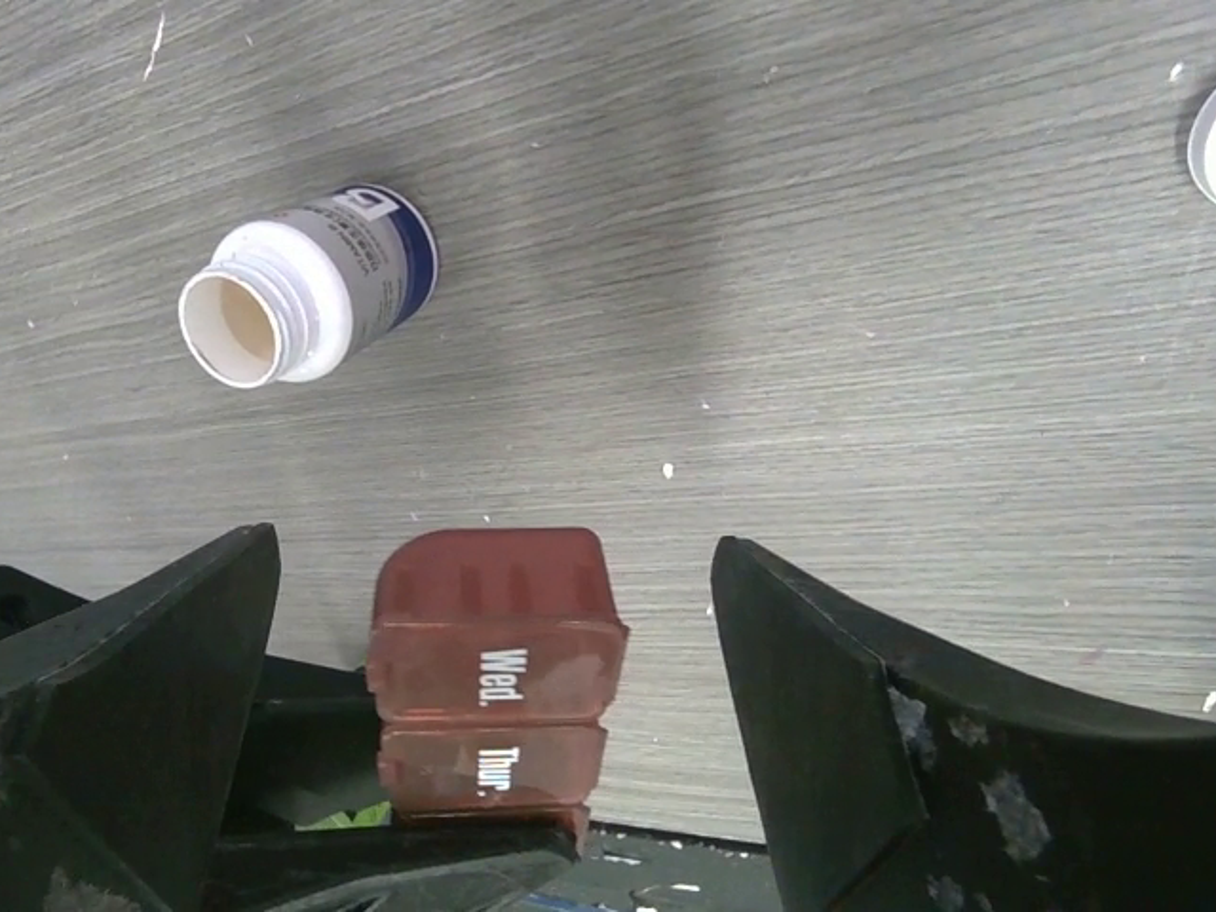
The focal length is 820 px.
(1) Tell me if the white pill bottle would slide into a 2.7 cm opening without touching the sides.
Solution: Nope
